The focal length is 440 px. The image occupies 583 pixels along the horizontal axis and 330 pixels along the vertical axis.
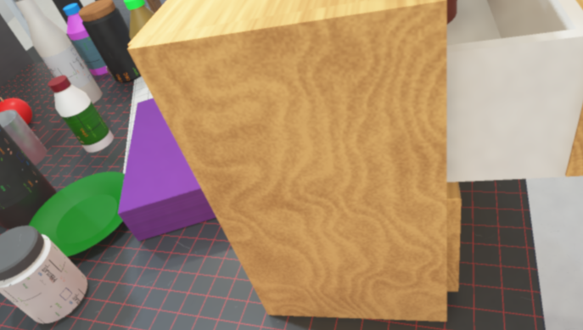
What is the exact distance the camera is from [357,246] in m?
0.335

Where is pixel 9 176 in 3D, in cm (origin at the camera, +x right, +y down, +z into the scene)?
(-38.5, 1.5, 59.9)

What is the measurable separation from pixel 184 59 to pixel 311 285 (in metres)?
0.231

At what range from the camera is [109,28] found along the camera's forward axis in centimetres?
83.6

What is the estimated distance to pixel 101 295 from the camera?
50.8 centimetres

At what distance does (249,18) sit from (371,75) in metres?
0.073

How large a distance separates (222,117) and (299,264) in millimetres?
156

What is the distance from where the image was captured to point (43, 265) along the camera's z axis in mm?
456

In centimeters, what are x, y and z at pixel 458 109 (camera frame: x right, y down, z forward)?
(10.1, -3.4, 26.2)

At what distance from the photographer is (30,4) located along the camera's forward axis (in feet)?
2.505

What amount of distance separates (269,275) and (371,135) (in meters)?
0.183

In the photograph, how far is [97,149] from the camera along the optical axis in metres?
0.743

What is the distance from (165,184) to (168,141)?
0.303ft

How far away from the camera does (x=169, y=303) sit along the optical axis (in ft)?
1.566

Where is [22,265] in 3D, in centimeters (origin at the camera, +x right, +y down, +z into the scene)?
(-27.0, 10.2, 43.9)

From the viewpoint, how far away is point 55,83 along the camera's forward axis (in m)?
0.674

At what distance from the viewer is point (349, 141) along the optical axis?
10.40 inches
